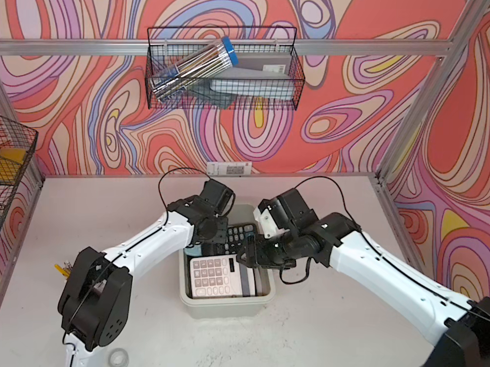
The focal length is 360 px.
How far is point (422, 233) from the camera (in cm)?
106.7
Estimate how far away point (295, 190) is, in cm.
65.0
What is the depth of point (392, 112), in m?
1.092
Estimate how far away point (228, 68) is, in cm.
81.7
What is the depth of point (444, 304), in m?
0.458
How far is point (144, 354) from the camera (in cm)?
86.5
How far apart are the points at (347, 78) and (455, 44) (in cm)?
25.2
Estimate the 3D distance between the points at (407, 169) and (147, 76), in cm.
86.6
